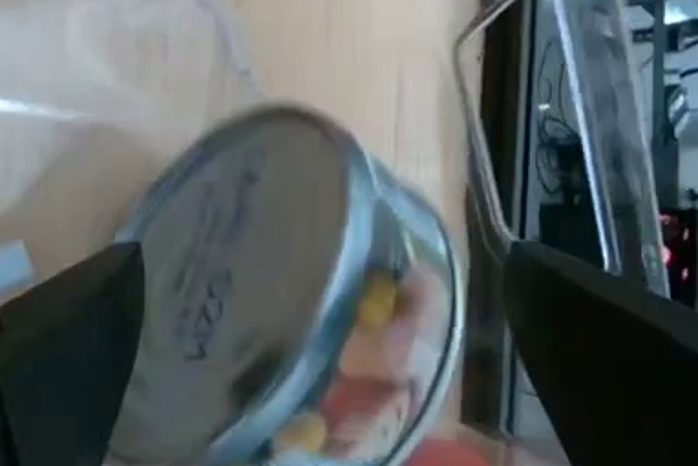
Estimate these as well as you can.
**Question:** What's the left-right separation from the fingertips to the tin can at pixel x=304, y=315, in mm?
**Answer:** left: 5 millimetres

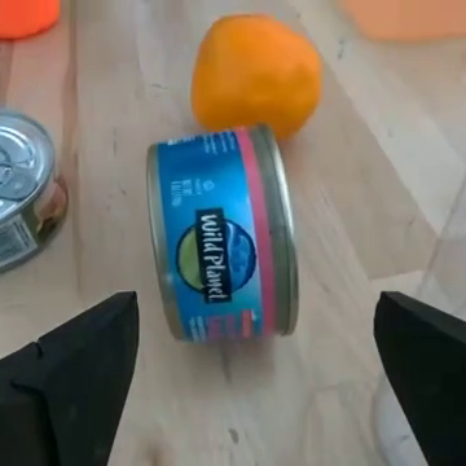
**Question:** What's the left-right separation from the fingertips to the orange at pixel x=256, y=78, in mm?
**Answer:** right: 10 millimetres

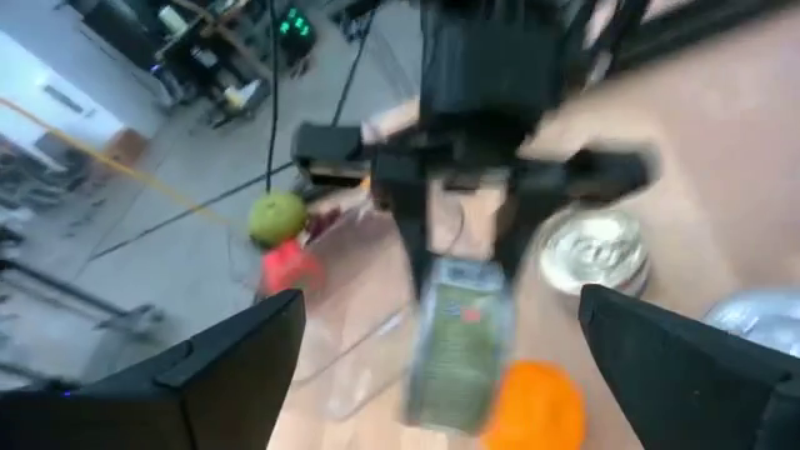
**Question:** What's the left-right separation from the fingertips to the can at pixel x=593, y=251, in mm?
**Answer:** right: 141 millimetres

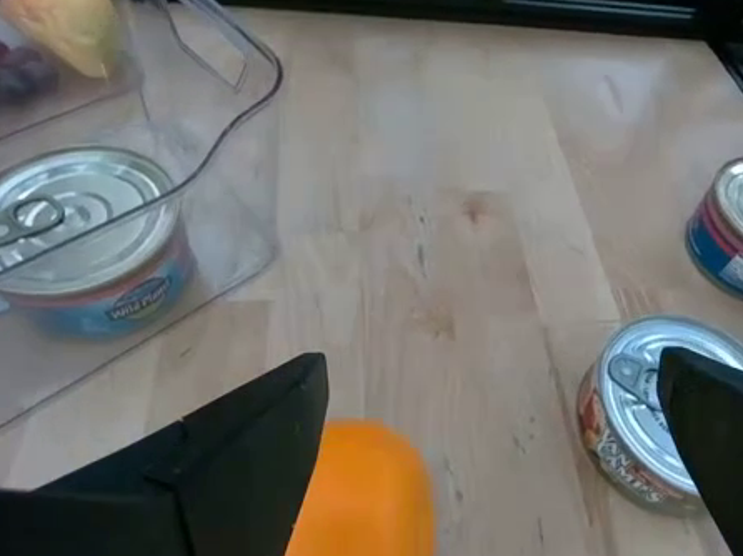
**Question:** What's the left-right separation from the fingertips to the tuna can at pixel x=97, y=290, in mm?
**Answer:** left: 147 millimetres

